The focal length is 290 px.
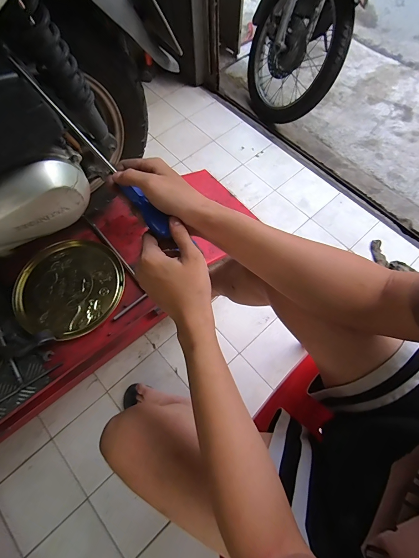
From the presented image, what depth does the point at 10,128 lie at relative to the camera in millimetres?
395

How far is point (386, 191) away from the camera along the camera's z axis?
126.1 centimetres

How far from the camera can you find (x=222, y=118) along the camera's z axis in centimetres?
140.8

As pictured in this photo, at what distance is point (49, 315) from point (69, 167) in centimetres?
36.7

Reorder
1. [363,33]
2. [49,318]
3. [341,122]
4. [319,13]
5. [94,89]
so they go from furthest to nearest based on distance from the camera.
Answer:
[363,33]
[341,122]
[319,13]
[49,318]
[94,89]

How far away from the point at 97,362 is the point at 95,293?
32.4 cm

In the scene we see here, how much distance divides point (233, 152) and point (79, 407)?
1.19 m

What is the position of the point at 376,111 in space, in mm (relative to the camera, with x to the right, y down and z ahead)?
(881, -883, 1503)

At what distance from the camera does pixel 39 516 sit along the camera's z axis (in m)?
0.80

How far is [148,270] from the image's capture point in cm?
32.4

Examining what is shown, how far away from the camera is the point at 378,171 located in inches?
52.21

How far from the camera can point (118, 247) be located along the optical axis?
2.538ft

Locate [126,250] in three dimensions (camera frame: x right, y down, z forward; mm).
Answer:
(-224, -75, 773)

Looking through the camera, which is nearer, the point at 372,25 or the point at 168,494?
the point at 168,494

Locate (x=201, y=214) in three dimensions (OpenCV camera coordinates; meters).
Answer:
(-0.009, -0.075, 0.333)

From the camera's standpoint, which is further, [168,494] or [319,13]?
[319,13]

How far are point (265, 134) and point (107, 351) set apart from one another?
3.978 feet

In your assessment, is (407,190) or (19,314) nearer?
(19,314)

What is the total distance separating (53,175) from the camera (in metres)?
0.47

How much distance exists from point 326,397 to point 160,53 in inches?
27.30

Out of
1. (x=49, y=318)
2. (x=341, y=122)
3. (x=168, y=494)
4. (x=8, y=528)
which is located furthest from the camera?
(x=341, y=122)

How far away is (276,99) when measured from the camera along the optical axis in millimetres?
1451

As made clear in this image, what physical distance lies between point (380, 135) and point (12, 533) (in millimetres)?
2088
